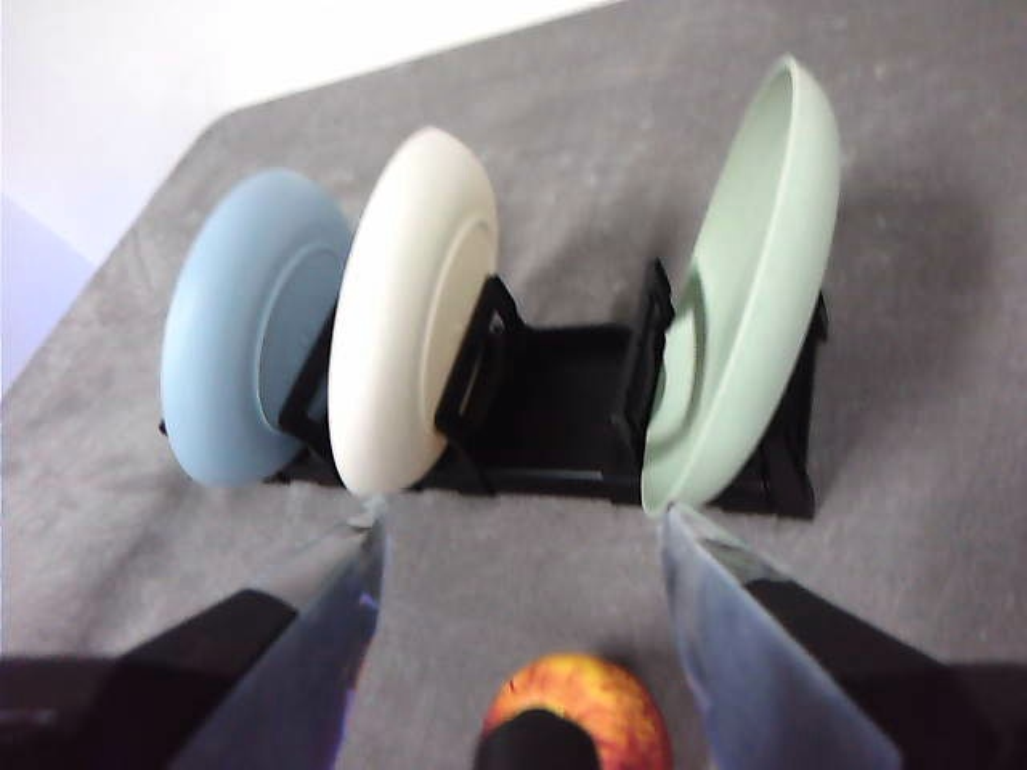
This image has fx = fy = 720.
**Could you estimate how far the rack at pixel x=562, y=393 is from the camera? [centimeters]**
45.0

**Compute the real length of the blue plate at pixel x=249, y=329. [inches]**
7.2

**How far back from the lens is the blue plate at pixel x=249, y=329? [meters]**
0.388

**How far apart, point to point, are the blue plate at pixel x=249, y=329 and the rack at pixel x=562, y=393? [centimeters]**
18.5

